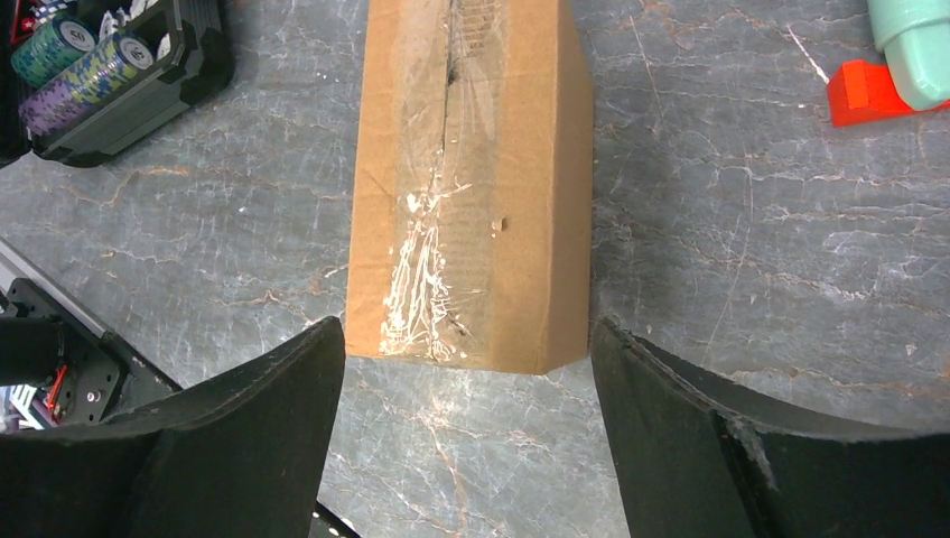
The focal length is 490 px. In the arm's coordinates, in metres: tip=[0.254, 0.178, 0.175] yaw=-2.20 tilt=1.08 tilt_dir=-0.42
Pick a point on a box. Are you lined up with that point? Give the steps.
Box: pixel (473, 189)
Going straight down, the gripper lands at: (509, 329)
Offset right in the picture ≈ -0.014 m
Offset up in the picture ≈ 0.059 m
Picture right, in the arm's axes = (cos(yaw), sin(yaw)) = (cos(-2.20), sin(-2.20)) = (-0.589, -0.808)
Picture up, in the arm's axes = (-sin(yaw), cos(yaw)) = (0.808, -0.589)
Move = offset right × picture right + offset up × picture up = -0.014 × (-0.589, -0.808) + 0.059 × (0.808, -0.589) = (0.056, -0.023) m
Target = tip + move = (0.254, 0.178) + (0.056, -0.023) = (0.310, 0.155) m
Length of the move = √(0.056² + (-0.023)²) = 0.061 m
Lined up (within 0.02 m)? 0.061 ≥ 0.02, so no
